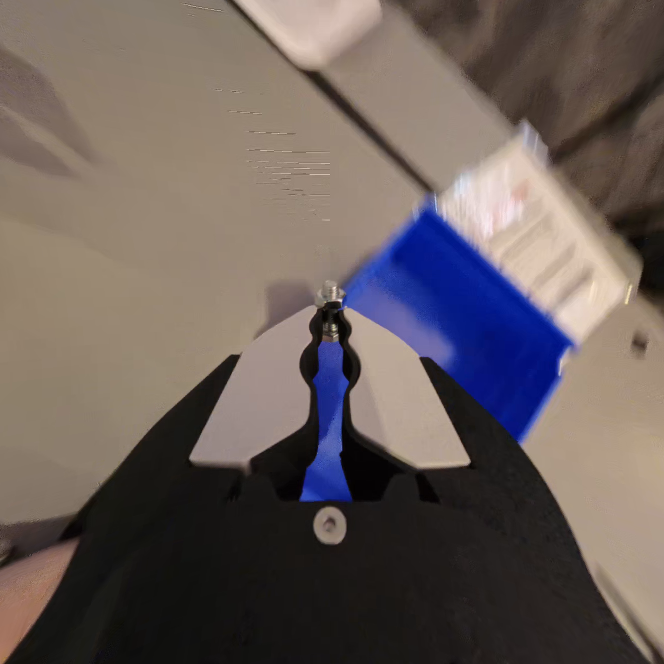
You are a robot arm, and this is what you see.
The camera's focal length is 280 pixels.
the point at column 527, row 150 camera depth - 0.408 m
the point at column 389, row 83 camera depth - 0.375 m
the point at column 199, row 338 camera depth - 0.305 m
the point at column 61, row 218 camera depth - 0.287 m
